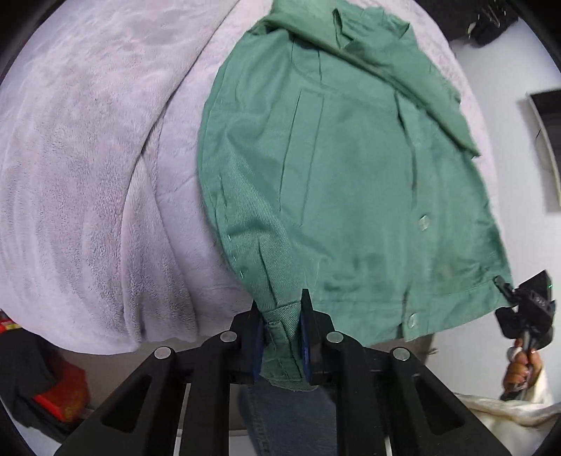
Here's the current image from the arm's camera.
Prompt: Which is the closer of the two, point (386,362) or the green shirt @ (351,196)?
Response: Point (386,362).

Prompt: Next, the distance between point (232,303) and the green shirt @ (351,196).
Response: 12.0 cm.

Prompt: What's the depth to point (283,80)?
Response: 15.6 cm.

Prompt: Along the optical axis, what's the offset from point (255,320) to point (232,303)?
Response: 5.1 cm.

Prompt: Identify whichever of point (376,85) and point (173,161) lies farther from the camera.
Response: Point (376,85).

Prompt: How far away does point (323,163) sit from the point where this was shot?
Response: 15.9 cm.

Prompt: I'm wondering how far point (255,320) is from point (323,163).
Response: 12.5 cm.

